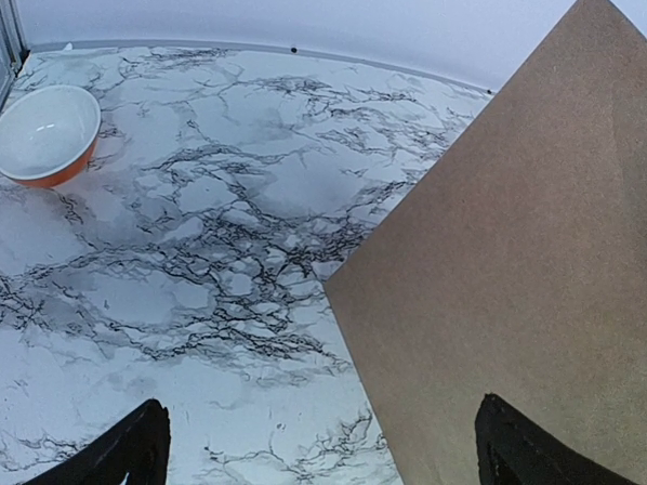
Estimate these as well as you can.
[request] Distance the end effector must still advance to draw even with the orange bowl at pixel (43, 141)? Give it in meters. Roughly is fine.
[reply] 0.24 m
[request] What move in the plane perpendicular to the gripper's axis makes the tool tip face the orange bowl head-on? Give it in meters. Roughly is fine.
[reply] 0.28 m left; 0.05 m up
